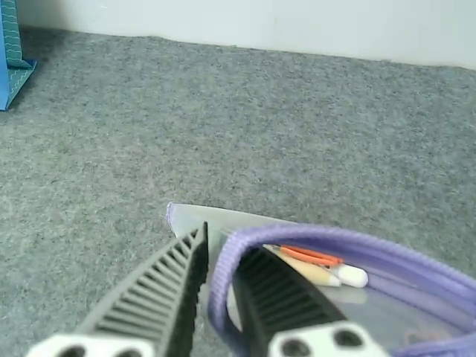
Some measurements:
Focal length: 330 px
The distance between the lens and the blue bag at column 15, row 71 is 37.5cm.
